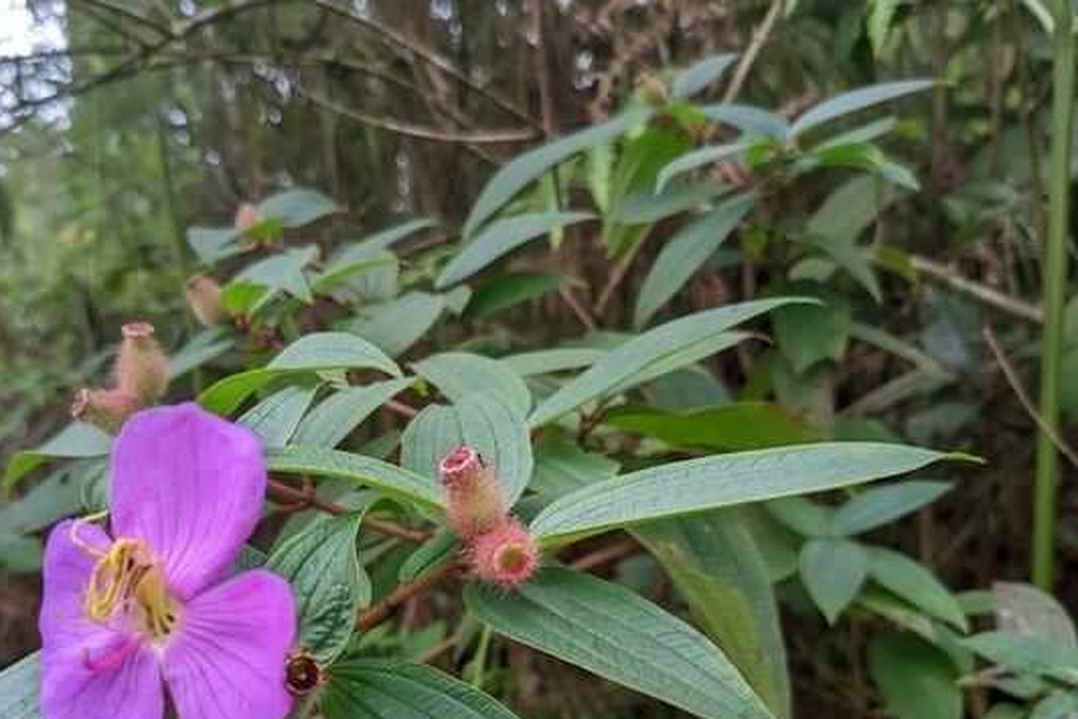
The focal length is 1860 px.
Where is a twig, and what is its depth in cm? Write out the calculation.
Location: (345, 511)
Edge pixels: (268, 489), (426, 539)
Span in pixels = sqrt((426 - 268)^2 + (539 - 489)^2) = 166 px
Actual span: about 2.8 cm
Distance from the camera = focal length * actual span / span in pixels = 1860 * 2.8 / 166 = 31.4 cm
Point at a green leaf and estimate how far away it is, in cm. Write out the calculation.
Location: (722, 483)
Edge pixels: (535, 519), (941, 454)
Span in pixels = sqrt((941 - 535)^2 + (519 - 454)^2) = 411 px
Actual span: about 6.0 cm
Distance from the camera = focal length * actual span / span in pixels = 1860 * 6.0 / 411 = 27.2 cm
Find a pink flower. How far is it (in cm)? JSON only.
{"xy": [167, 606], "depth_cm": 28.6}
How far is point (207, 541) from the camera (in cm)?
28.1
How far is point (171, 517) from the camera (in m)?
0.28
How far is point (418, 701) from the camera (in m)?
0.28
